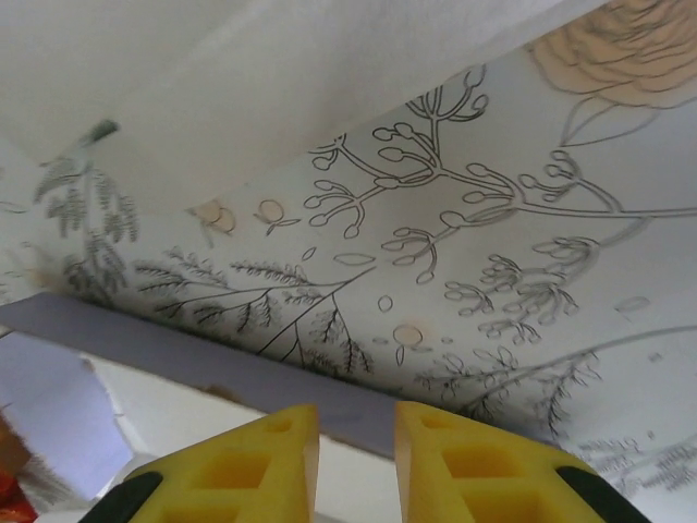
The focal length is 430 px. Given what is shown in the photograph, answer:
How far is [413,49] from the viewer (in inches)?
2.74

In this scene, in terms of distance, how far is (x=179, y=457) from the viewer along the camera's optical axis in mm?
68

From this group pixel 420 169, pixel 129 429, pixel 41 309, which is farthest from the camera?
pixel 129 429

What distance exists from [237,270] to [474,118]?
0.271 feet

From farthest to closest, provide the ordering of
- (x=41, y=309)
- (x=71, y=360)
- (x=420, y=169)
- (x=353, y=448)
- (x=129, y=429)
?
(x=129, y=429) → (x=71, y=360) → (x=41, y=309) → (x=353, y=448) → (x=420, y=169)

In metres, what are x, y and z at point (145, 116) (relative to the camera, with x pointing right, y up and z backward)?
(-0.042, 0.030, -0.087)

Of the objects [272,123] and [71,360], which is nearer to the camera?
[272,123]

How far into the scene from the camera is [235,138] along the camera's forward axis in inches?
3.46

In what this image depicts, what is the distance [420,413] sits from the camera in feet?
0.27

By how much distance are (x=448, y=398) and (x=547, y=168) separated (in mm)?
85

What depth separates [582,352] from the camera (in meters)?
0.12

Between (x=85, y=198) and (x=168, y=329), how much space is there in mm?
53

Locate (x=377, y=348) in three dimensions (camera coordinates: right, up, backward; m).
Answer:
(0.008, -0.028, -0.137)

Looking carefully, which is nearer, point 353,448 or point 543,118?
point 543,118

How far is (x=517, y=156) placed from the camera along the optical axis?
88 millimetres

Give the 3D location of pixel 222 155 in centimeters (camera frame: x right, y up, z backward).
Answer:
(-2.8, 2.3, -9.2)

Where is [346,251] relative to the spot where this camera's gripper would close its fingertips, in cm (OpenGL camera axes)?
(-0.3, 3.8, -2.3)

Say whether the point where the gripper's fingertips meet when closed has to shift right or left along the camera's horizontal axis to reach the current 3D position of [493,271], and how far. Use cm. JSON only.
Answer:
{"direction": "right", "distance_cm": 3.5}

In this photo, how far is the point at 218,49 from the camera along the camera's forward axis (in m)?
0.07

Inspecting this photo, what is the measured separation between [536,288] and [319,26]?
0.257ft

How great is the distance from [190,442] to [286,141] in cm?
19.7

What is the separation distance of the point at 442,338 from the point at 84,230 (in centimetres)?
12.2

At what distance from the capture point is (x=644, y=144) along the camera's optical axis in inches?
3.16

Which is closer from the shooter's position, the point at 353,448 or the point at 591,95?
the point at 591,95

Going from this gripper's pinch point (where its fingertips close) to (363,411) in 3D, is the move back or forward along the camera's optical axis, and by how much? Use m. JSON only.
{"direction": "forward", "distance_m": 0.039}

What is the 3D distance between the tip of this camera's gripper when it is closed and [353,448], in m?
0.03

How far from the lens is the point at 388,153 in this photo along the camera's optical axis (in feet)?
0.31
